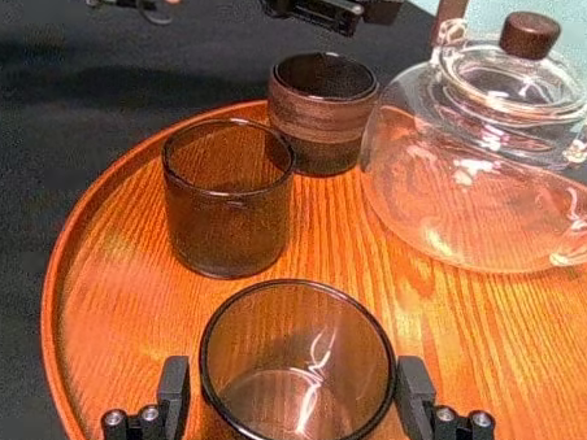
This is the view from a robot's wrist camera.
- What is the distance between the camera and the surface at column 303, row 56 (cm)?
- I'd estimate 35.3 centimeters.
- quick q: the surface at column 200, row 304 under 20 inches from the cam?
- yes
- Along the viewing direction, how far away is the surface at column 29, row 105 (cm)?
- Depth: 38.4 centimeters.
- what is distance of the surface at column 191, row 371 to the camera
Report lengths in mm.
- Estimated at 225 millimeters.
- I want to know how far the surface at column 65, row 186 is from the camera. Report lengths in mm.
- It's 318 millimeters away.
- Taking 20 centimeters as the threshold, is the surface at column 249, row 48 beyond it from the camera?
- yes
